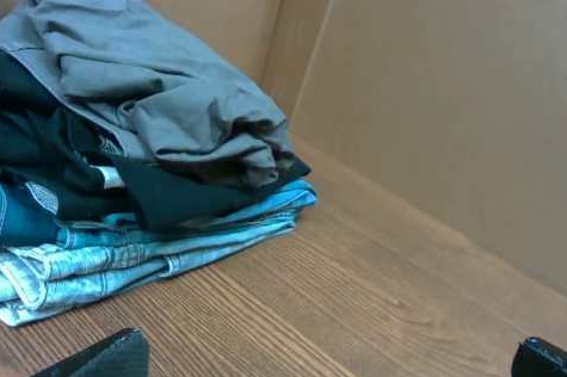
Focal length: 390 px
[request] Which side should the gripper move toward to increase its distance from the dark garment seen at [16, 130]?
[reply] right
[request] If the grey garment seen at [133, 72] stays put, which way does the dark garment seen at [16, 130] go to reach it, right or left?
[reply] right
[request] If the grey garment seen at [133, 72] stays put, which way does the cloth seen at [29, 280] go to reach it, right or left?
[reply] right
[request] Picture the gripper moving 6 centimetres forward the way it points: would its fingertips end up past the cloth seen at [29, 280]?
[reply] nope
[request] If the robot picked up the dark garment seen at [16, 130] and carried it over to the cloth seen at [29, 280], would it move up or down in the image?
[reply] down
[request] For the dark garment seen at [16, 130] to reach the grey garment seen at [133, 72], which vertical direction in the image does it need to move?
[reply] up
